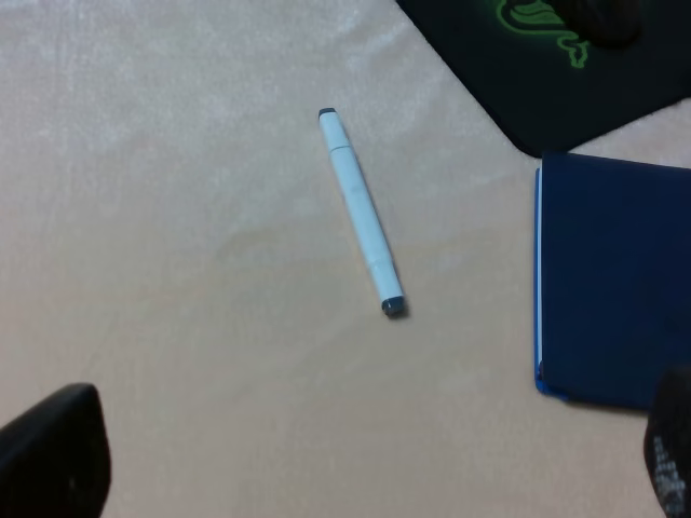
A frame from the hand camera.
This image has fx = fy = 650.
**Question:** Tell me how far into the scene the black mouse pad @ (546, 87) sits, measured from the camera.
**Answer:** 475 millimeters

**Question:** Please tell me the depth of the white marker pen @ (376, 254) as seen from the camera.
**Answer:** 388 millimeters

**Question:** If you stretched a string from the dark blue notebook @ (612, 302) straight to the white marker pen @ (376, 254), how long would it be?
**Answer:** 136 millimeters

